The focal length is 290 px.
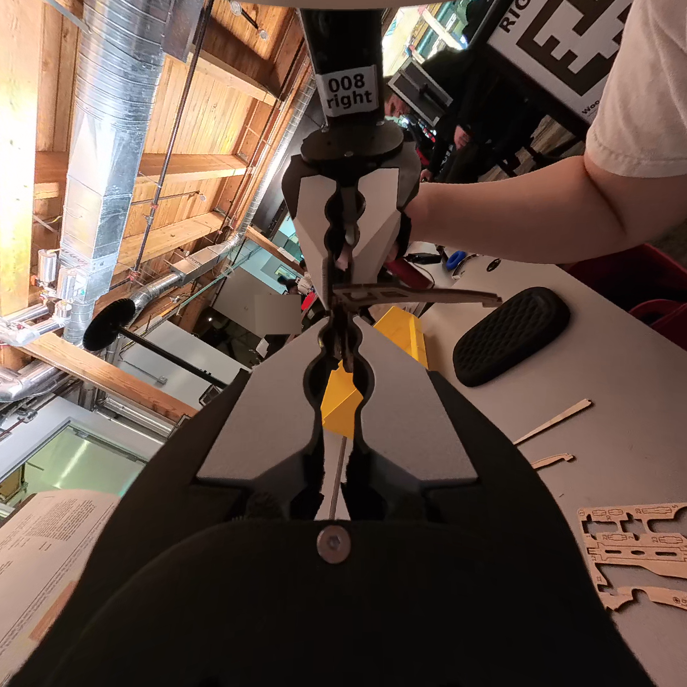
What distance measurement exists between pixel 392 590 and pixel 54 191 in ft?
11.851

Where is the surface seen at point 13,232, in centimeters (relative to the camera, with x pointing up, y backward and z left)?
(80.5, -208.1, 238.4)

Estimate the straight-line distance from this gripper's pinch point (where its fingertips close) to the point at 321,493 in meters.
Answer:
0.654

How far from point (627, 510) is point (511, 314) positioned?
294 millimetres

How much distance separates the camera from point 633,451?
0.822 ft

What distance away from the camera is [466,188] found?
28.9cm

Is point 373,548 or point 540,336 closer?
point 373,548

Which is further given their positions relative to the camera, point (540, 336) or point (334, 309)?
point (540, 336)

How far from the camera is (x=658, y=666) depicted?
0.591ft

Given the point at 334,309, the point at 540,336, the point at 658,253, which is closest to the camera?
the point at 334,309

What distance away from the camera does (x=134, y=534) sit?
0.055 metres

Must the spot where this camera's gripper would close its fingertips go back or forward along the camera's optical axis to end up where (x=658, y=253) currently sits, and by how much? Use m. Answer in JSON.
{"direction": "forward", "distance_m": 0.628}

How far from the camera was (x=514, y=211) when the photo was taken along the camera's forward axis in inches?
11.38

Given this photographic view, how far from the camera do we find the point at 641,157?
0.237 metres

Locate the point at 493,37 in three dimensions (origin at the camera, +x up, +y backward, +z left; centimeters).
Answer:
(53.5, -50.3, -26.3)

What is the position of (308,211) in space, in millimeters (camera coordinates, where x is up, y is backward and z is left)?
(80, -175, 21)

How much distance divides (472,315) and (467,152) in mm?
1577

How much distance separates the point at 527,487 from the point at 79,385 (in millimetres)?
5365

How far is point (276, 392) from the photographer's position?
0.287ft

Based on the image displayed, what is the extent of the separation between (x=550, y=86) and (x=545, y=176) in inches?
16.47

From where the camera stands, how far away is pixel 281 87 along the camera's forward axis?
16.322ft

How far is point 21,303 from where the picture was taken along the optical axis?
8.290ft

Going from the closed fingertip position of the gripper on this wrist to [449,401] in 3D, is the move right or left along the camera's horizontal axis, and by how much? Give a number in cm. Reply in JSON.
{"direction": "right", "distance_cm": 3.1}

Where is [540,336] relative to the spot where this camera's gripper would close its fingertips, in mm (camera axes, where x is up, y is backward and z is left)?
(-5, -236, -267)

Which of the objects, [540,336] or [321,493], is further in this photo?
[321,493]

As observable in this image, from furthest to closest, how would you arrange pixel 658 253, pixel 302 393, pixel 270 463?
pixel 658 253
pixel 302 393
pixel 270 463

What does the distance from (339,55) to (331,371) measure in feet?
2.381
